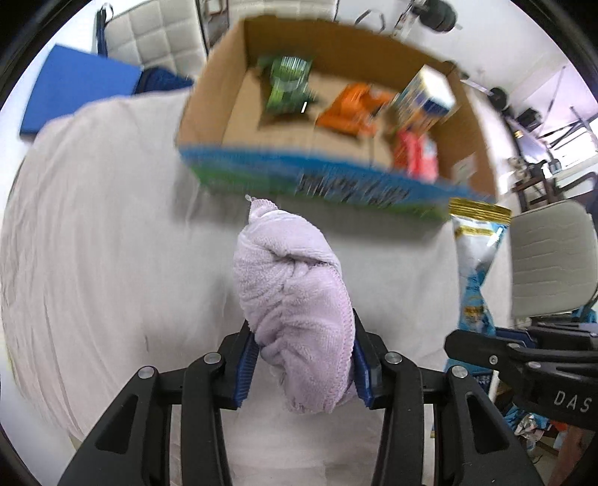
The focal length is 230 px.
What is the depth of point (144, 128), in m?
0.264
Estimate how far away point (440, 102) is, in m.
0.206
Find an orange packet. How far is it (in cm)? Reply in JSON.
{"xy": [351, 108], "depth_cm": 25.4}
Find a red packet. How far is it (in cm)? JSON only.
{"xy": [415, 153], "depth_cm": 25.6}
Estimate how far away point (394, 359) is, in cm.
7.5
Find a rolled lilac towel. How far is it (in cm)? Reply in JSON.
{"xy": [293, 299], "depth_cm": 8.4}
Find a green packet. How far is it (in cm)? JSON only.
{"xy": [288, 86], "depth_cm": 23.9}
